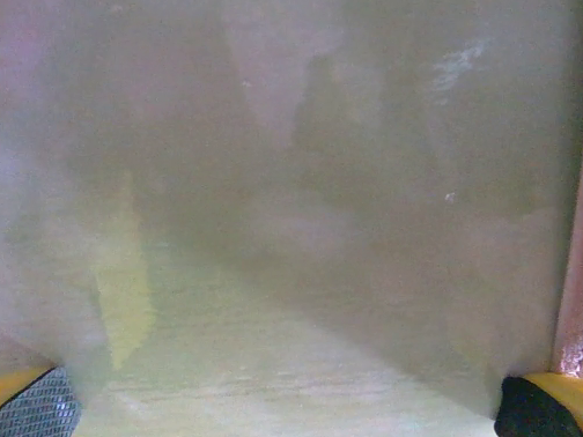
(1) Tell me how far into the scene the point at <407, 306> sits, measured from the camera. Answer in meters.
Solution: 0.081 meters
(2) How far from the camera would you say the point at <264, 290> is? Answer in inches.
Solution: 3.1 inches
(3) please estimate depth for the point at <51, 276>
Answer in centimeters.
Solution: 8.0 centimeters
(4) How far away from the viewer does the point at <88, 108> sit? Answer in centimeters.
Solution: 6.7 centimeters
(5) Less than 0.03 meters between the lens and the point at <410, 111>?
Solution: no
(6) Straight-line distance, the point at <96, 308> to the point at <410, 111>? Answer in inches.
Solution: 2.5 inches
